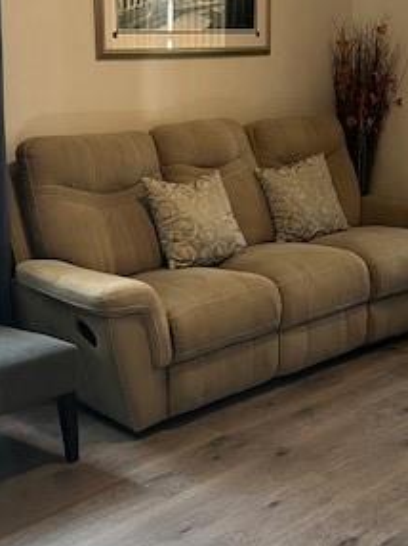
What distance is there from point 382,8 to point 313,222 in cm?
138

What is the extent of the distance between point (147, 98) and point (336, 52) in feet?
4.34

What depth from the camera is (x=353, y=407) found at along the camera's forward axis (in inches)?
134

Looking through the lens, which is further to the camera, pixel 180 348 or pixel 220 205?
pixel 220 205

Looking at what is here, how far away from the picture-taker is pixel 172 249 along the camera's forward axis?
363 cm

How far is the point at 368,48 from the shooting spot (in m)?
4.74

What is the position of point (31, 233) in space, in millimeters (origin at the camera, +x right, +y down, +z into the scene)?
(-671, -154, 3544)

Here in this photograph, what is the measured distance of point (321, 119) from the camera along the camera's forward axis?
4.57 m

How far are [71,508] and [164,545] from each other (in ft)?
1.16

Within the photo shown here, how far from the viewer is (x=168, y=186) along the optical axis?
3.70 m

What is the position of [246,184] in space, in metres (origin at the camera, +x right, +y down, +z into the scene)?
(0.20, -0.41, 4.11)

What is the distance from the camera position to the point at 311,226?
4.12 metres

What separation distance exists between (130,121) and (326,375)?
4.57 ft

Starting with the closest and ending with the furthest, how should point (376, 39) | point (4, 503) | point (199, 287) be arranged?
1. point (4, 503)
2. point (199, 287)
3. point (376, 39)

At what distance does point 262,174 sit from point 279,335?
94 centimetres

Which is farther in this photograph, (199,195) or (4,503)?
(199,195)

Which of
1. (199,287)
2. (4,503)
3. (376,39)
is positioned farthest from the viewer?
(376,39)

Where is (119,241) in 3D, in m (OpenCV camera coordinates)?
(-0.34, -0.13, 3.60)

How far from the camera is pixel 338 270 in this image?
145 inches

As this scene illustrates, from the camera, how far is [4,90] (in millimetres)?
3483

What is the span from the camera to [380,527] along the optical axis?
2.61 m

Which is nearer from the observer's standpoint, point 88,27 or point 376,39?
point 88,27

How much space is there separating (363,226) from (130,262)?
1.40 metres
